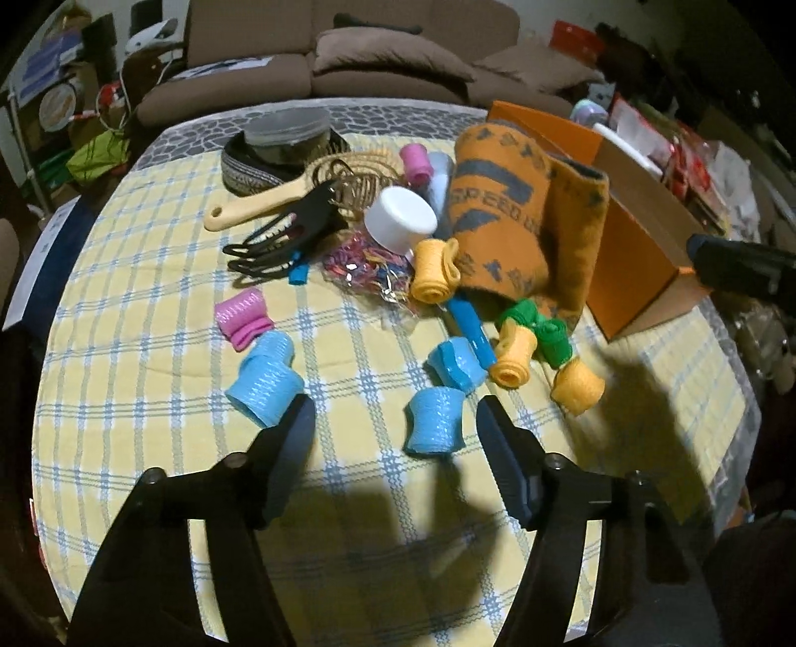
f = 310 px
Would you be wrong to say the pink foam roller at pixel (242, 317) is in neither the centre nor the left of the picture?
yes

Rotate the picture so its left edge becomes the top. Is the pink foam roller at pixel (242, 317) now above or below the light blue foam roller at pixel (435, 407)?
above

